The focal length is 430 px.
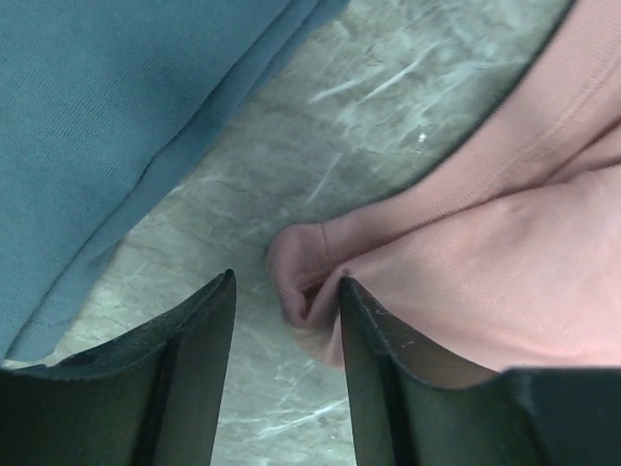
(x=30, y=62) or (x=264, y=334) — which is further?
(x=264, y=334)

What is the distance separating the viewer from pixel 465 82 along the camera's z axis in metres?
0.133

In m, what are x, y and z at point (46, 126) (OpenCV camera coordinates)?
(-0.066, -0.027, 0.103)

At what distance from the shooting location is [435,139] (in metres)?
0.141

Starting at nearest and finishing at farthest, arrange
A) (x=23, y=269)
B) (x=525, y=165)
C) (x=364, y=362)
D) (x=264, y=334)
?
(x=364, y=362) → (x=23, y=269) → (x=525, y=165) → (x=264, y=334)

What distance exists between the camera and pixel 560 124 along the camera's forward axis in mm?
137

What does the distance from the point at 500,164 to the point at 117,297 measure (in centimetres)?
14.3

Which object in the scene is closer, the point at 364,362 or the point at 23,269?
the point at 364,362

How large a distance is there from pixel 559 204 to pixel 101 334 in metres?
0.174

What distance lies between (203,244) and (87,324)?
0.057m

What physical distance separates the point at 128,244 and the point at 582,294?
169 millimetres

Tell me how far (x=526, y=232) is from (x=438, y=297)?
0.126ft

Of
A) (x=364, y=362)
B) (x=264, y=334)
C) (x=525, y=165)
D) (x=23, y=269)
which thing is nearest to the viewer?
(x=364, y=362)

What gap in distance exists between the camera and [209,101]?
0.358 ft

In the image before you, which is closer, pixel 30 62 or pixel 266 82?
pixel 30 62

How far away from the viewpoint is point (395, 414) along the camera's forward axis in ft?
0.201

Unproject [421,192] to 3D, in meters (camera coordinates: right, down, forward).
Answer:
(0.038, -0.014, 0.146)

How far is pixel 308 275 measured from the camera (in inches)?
6.01

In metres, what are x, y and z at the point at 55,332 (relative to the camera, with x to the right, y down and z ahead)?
(-0.085, 0.033, 0.139)

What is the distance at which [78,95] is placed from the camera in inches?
3.94

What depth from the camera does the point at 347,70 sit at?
126 millimetres

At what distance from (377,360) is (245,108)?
85mm

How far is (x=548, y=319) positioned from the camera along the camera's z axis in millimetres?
166
